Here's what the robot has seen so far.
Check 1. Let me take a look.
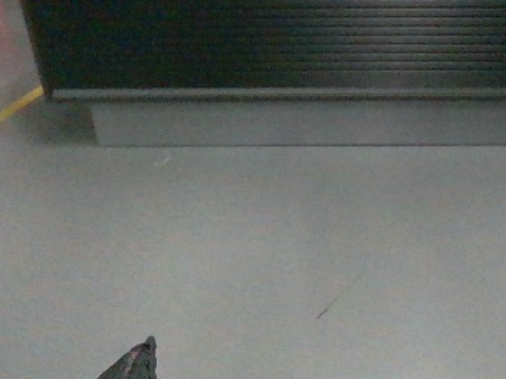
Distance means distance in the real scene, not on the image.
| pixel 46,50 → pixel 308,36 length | 0.67 m |
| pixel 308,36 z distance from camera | 1.45 m |
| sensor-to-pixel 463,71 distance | 1.43 m |
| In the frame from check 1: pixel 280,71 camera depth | 1.50 m |
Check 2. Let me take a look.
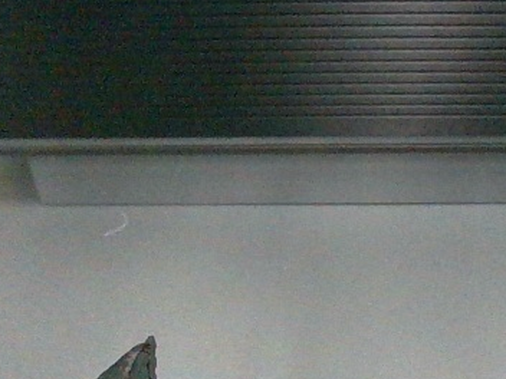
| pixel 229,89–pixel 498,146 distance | 0.59 m |
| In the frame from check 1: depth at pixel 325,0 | 1.41 m |
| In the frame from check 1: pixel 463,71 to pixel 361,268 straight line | 0.65 m |
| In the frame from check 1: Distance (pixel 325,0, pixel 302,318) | 0.81 m |
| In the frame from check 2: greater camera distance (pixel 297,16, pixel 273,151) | pixel 273,151 |
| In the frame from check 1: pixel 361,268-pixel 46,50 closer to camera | pixel 361,268 |
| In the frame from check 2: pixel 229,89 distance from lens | 1.22 m |
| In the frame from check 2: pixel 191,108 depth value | 1.25 m |
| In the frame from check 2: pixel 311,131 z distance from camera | 1.24 m |
